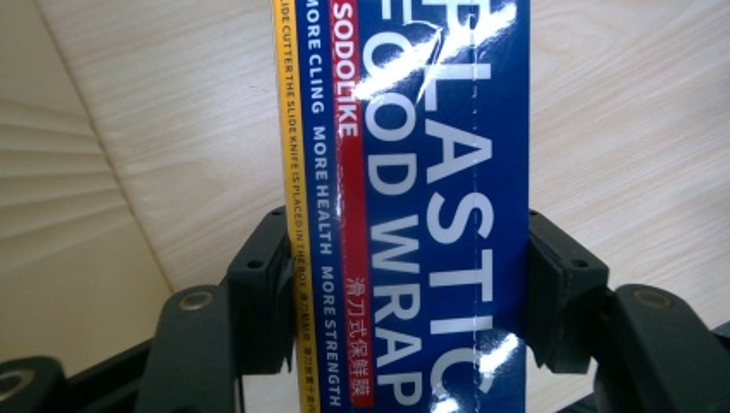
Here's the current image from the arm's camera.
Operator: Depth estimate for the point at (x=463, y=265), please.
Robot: 8.5 centimetres.
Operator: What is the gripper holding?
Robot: A blue box of plastic food wrap
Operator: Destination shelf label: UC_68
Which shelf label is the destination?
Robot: The destination shelf label is UC_68.
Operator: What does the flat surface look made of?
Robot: Light wood or wood-look laminate
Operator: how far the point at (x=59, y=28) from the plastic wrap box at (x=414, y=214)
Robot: 20.9 centimetres.
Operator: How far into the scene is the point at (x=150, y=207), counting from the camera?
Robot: 20.3 centimetres.
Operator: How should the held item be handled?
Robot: Grip it firmly but gently so its sides don't get crushed.
